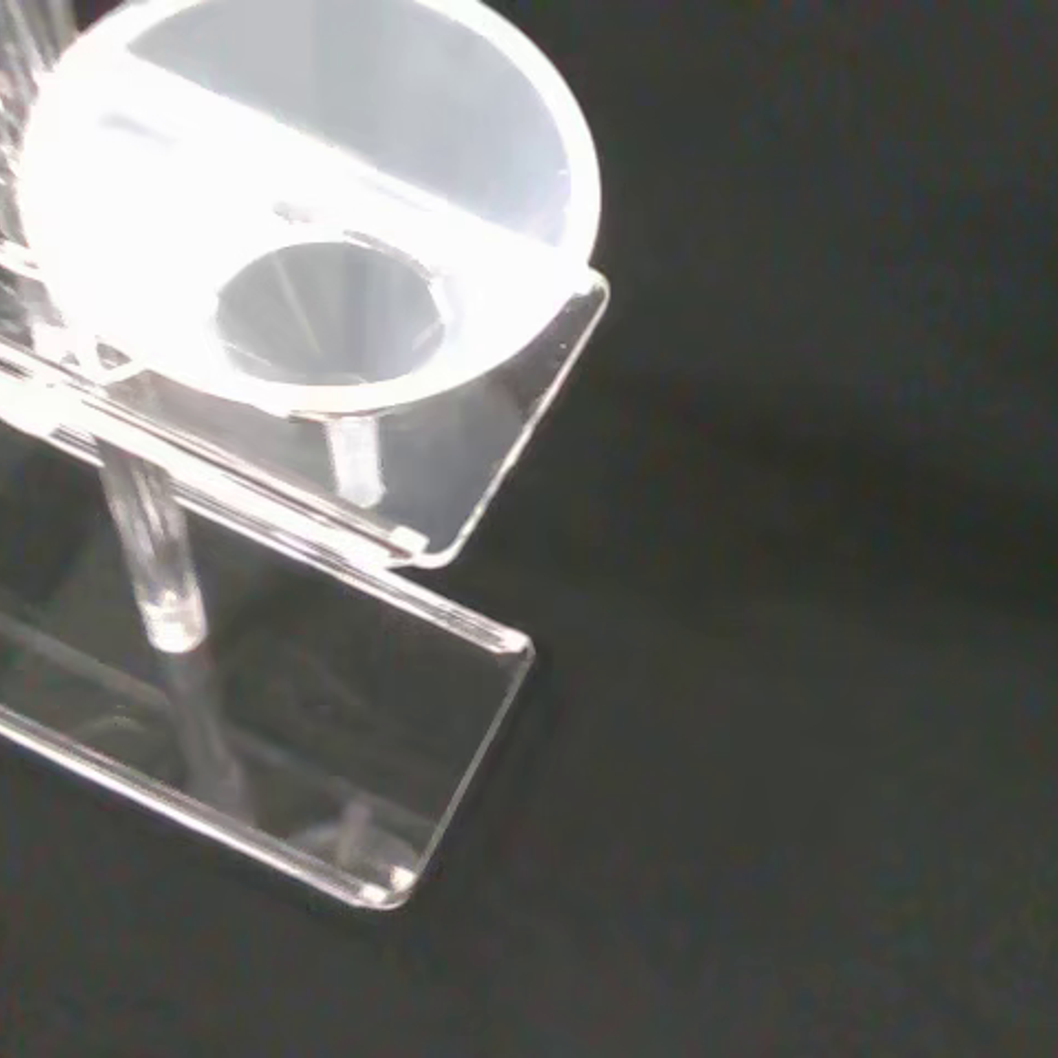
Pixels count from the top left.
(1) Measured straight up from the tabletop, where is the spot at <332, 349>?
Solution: 17.6 centimetres.
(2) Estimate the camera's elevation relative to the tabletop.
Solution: 38.8 centimetres.
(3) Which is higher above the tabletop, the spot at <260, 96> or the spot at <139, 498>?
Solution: The spot at <260, 96>.
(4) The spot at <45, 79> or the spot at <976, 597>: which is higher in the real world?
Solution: The spot at <45, 79>.
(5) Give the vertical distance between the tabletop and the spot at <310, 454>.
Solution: 18.6 centimetres.
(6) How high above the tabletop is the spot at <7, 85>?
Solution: 20.2 centimetres.
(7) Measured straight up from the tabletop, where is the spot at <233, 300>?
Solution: 18.3 centimetres.
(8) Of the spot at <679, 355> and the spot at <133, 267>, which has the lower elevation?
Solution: The spot at <679, 355>.
